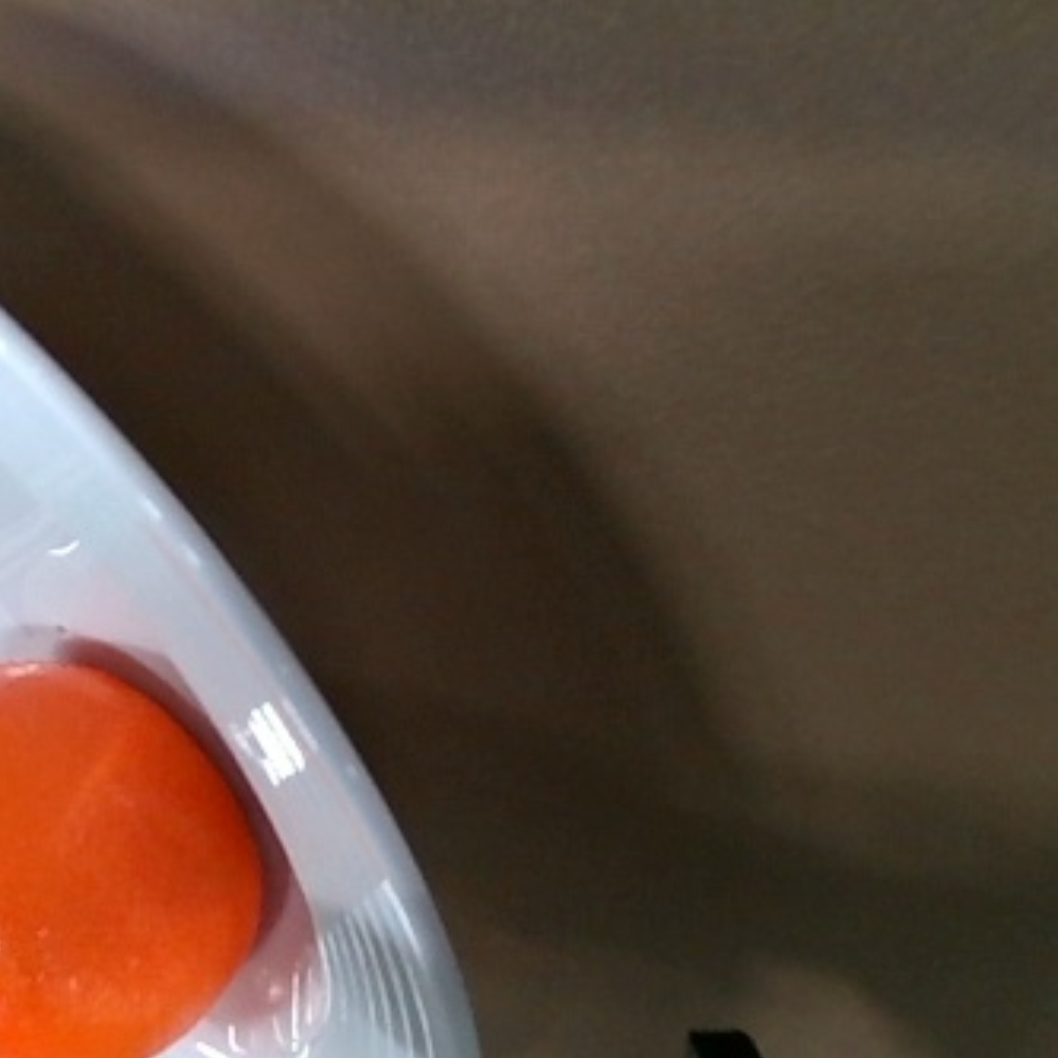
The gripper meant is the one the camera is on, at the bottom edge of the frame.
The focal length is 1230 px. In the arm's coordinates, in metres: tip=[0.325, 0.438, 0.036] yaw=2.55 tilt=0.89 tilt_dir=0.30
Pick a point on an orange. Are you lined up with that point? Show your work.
Orange: at (36, 846)
Going straight down, the gripper lands at: (355, 1019)
Error right in the image ≈ -0.050 m
Error up in the image ≈ 0.010 m
Image right, in the arm's axes = (cos(yaw), sin(yaw)) = (cos(2.55), sin(2.55)) = (-0.830, 0.558)
Image up, in the arm's axes = (-sin(yaw), cos(yaw)) = (-0.558, -0.830)
Move = error right × image right + error up × image up = -0.050 × (-0.830, 0.558) + 0.010 × (-0.558, -0.830) = (0.036, -0.036) m
Target = tip + move = (0.325, 0.438) + (0.036, -0.036) = (0.361, 0.402) m
Length of the move = √(0.036² + (-0.036)²) = 0.051 m
Lined up (within 0.02 m)? 0.051 ≥ 0.02, so no
